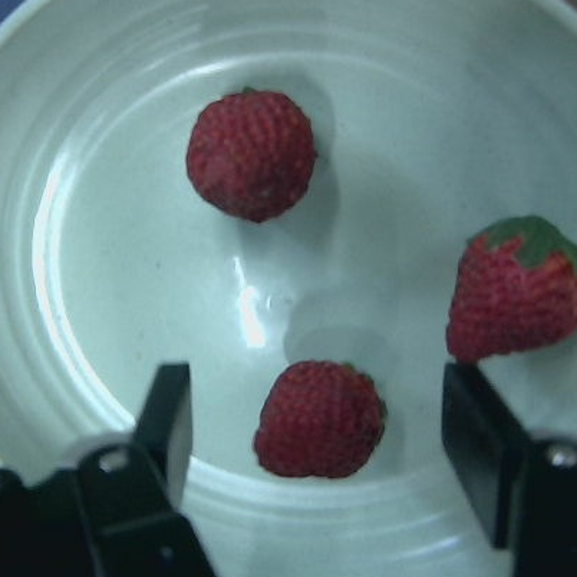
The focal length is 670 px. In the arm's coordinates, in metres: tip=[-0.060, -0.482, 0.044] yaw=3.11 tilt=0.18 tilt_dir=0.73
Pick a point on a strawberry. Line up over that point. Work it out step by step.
Strawberry: at (521, 296)
Spot straight below the gripper: (328, 338)
Offset right in the image: about 0.045 m
Offset up in the image: about 0.025 m
Image right, in the arm's axes = (cos(yaw), sin(yaw)) = (cos(3.11), sin(3.11)) = (-1.000, 0.032)
Image up, in the arm's axes = (-sin(yaw), cos(yaw)) = (-0.032, -1.000)
Move = offset right * image right + offset up * image up = 0.045 * (-1.000, 0.032) + 0.025 * (-0.032, -1.000) = (-0.046, -0.024) m
Goal = tip + move = (-0.060, -0.482) + (-0.046, -0.024) = (-0.106, -0.506) m
Distance to move = sqrt((-0.046)^2 + (-0.024)^2) = 0.052 m
Lined up already (within 0.02 m)? 0.052 >= 0.02, so no
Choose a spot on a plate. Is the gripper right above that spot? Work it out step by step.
Plate: at (467, 102)
Spot straight below the gripper: (328, 338)
Offset right in the image: about 0.032 m
Offset up in the image: about 0.066 m
Image right, in the arm's axes = (cos(yaw), sin(yaw)) = (cos(3.11), sin(3.11)) = (-1.000, 0.032)
Image up, in the arm's axes = (-sin(yaw), cos(yaw)) = (-0.032, -1.000)
Move = offset right * image right + offset up * image up = 0.032 * (-1.000, 0.032) + 0.066 * (-0.032, -1.000) = (-0.034, -0.065) m
Goal = tip + move = (-0.060, -0.482) + (-0.034, -0.065) = (-0.094, -0.547) m
Distance to move = sqrt((-0.034)^2 + (-0.065)^2) = 0.073 m
Lined up (within 0.02 m)? 0.073 >= 0.02, so no
